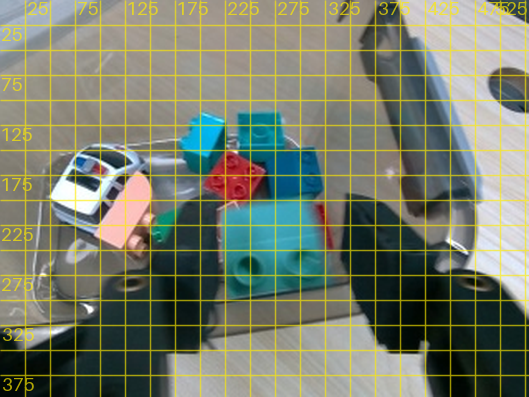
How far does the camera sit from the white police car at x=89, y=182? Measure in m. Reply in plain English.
The white police car at x=89, y=182 sits about 0.216 m away.

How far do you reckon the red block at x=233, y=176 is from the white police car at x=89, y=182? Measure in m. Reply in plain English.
That's roughly 0.090 m.

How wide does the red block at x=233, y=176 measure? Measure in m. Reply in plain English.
Around 0.032 m across.

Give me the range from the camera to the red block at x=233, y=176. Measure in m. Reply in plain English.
0.243 m from the camera.

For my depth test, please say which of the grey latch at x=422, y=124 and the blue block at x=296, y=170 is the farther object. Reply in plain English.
The more distant is the blue block.

